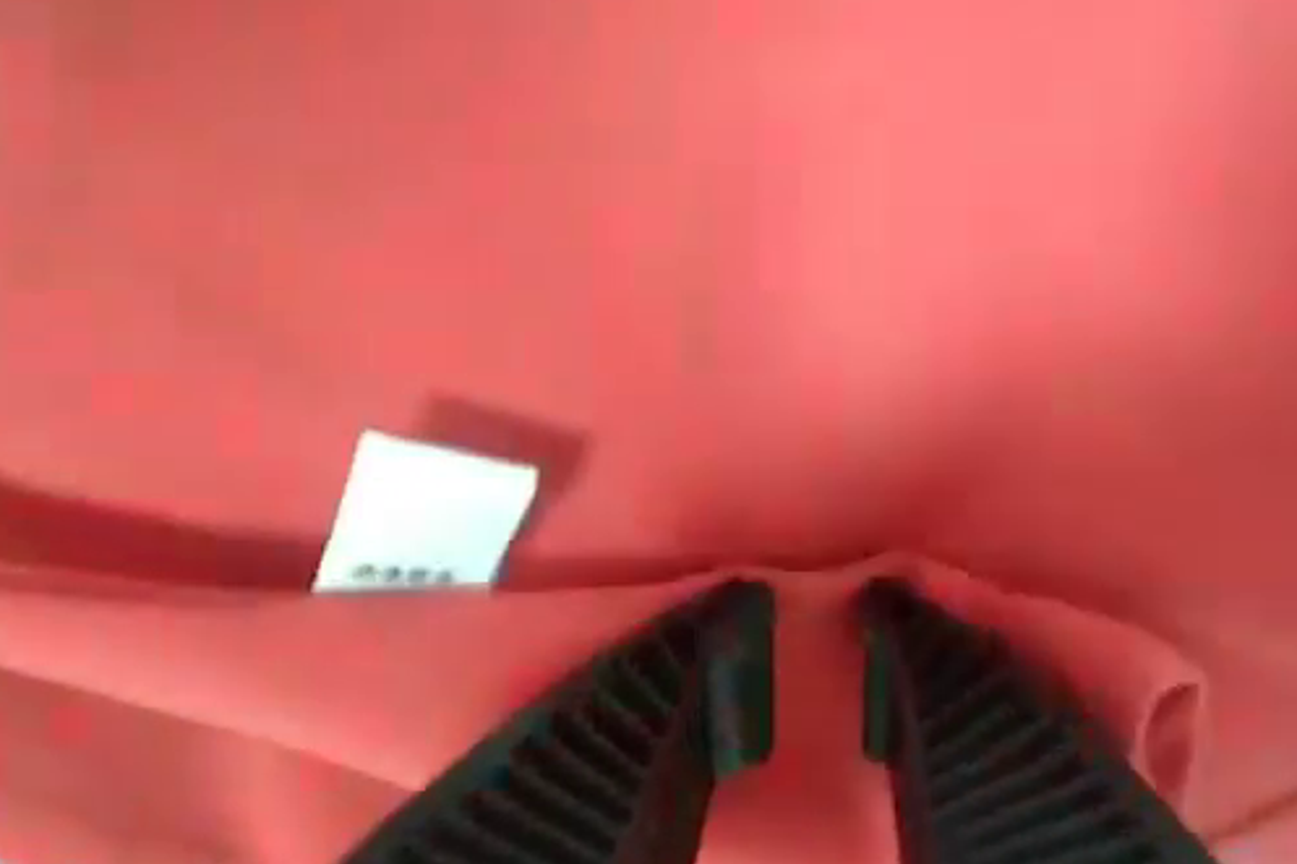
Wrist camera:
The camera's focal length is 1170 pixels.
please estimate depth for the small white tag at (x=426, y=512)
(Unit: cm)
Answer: 11.9 cm
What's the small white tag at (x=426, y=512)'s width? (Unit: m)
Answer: 0.016 m
